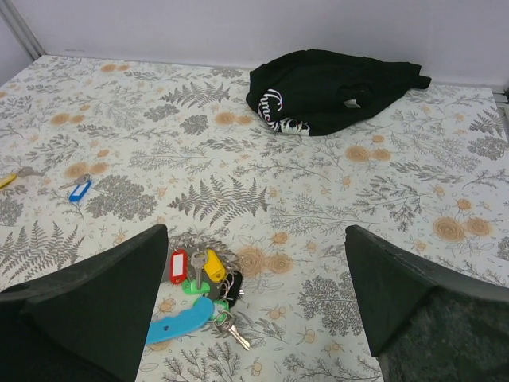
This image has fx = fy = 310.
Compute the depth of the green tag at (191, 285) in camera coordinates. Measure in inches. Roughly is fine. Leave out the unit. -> 16
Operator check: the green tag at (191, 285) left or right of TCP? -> left
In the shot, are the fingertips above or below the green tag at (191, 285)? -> above
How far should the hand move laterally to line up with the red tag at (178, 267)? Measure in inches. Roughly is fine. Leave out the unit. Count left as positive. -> 4
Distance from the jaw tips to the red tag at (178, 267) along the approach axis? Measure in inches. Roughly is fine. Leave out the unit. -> 4
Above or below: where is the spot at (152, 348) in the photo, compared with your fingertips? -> below
